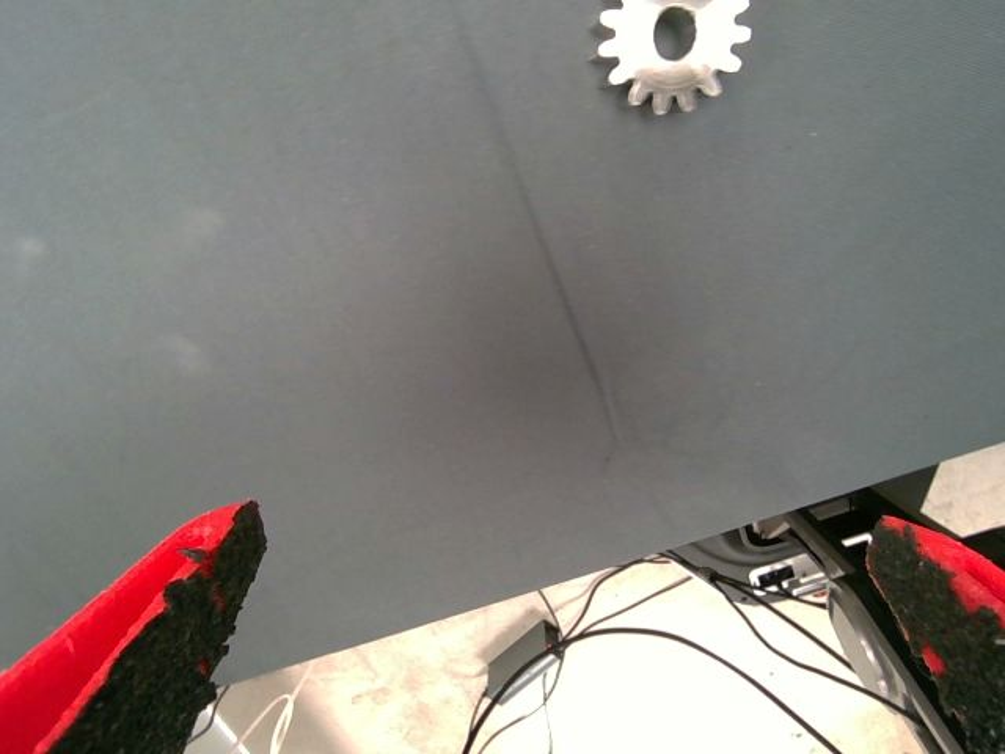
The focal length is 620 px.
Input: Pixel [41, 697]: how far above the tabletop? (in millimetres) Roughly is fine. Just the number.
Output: 227
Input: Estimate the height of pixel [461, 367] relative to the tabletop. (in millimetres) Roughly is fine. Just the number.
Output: 0
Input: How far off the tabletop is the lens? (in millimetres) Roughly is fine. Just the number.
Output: 272
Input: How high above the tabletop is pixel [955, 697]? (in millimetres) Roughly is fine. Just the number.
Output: 217
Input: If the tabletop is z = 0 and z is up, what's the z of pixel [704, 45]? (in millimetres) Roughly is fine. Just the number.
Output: 20
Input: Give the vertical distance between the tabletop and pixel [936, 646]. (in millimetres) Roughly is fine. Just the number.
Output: 212
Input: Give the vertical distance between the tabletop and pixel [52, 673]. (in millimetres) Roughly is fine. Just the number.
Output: 226
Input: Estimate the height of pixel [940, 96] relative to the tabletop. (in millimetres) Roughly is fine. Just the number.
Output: 0
